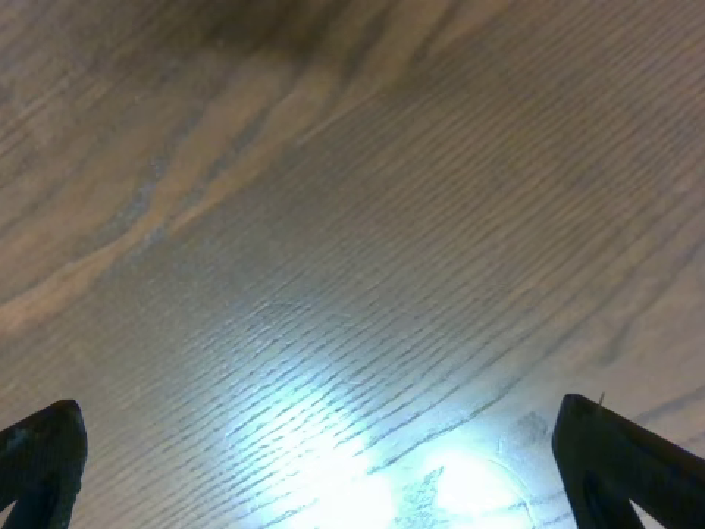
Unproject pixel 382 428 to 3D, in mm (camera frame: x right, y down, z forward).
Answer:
(15, 86, 252)

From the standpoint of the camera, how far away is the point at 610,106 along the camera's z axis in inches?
9.25

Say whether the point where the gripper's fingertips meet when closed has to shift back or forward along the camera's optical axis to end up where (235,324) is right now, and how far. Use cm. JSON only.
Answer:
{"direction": "forward", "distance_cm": 14.4}

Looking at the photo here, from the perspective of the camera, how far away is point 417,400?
0.824 feet

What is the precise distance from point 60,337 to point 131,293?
0.045 meters

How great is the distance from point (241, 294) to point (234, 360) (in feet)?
0.115

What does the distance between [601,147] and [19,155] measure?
28.3 cm

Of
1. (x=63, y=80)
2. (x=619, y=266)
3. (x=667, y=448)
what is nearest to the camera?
(x=667, y=448)

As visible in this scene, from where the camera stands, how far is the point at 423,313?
9.61 inches

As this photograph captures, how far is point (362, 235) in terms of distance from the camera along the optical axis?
0.237m

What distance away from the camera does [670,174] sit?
241 mm

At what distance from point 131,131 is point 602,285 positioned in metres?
0.245

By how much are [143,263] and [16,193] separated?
0.071 metres

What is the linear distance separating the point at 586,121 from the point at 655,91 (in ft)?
0.113

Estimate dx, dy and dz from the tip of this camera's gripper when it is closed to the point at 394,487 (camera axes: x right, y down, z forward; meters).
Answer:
(0.030, 0.085, 0.163)

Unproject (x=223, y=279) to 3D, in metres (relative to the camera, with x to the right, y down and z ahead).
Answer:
(-0.065, 0.008, 0.235)

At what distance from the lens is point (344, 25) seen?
0.222m

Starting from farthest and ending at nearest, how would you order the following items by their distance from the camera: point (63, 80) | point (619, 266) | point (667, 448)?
point (619, 266)
point (63, 80)
point (667, 448)

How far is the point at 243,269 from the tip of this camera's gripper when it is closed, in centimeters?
15.2

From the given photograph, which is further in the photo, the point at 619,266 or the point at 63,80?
the point at 619,266

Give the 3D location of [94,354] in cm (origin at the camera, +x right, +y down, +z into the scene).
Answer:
(-13.4, 4.7, 23.7)

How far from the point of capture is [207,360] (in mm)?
241

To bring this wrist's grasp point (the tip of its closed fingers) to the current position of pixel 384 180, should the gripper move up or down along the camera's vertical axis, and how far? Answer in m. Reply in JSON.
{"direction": "up", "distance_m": 0.075}

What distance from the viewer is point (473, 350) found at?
0.249 metres

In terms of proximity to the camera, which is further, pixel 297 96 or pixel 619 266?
pixel 619 266

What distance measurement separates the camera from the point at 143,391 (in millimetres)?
241
